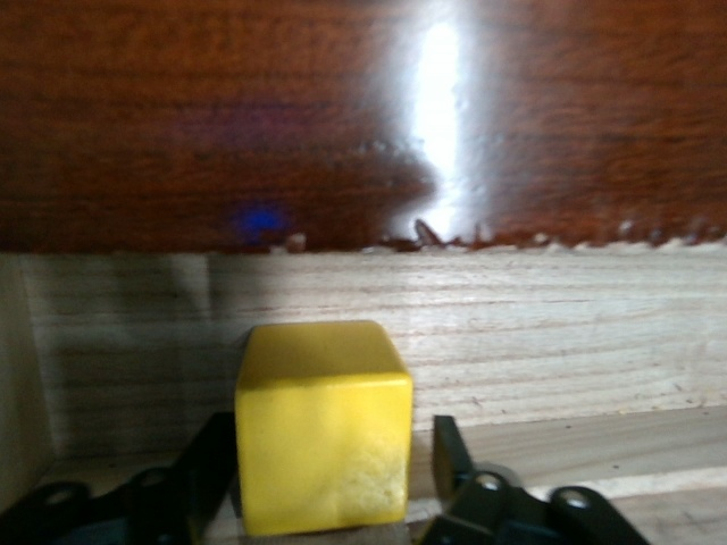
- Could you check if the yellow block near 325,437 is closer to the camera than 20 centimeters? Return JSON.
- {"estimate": true}
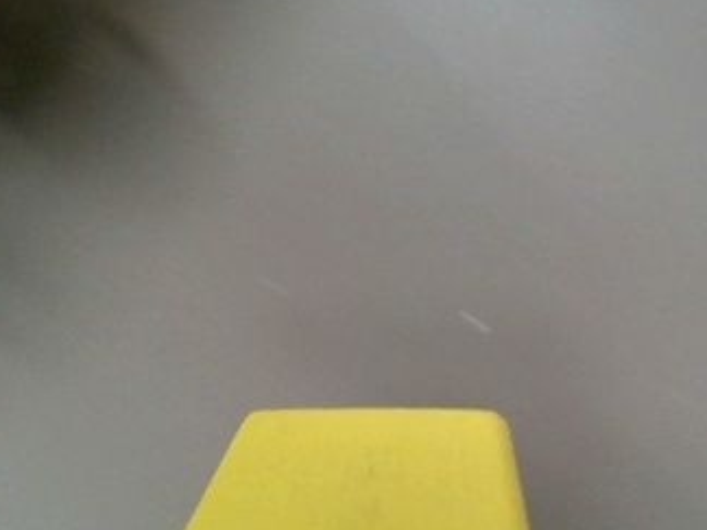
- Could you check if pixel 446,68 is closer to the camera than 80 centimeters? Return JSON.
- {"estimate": true}
